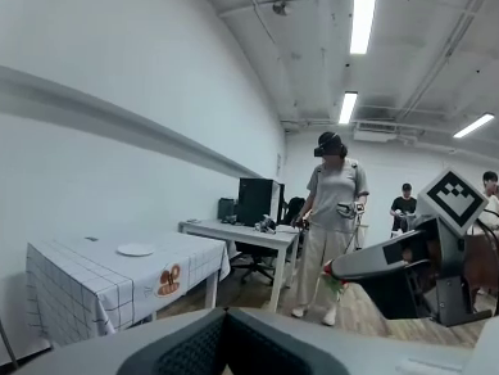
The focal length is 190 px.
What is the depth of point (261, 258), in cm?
245.2
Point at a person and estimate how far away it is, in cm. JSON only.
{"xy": [334, 211], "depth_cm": 142.3}
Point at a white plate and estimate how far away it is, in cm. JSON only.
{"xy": [134, 251], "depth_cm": 73.5}
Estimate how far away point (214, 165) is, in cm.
212.6
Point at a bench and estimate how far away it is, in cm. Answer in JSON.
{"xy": [98, 283], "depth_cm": 44.8}
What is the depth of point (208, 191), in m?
2.08
